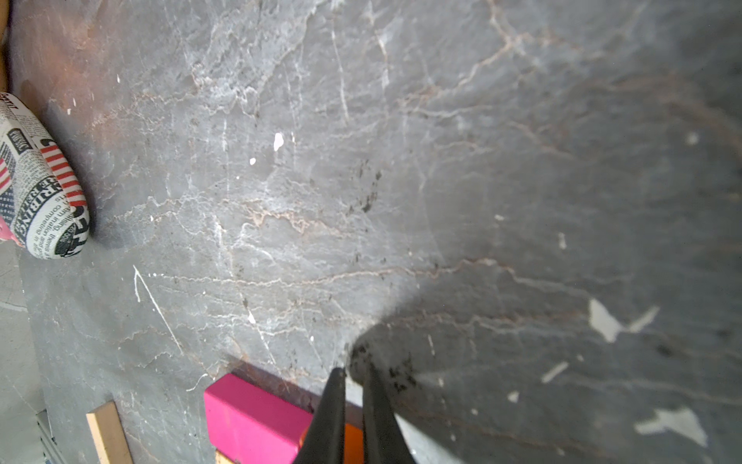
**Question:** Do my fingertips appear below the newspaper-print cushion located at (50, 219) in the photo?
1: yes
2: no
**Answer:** 1

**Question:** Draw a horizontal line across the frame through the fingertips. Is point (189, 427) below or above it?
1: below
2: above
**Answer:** 1

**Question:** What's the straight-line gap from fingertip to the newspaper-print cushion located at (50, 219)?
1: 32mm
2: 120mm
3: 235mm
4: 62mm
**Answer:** 3

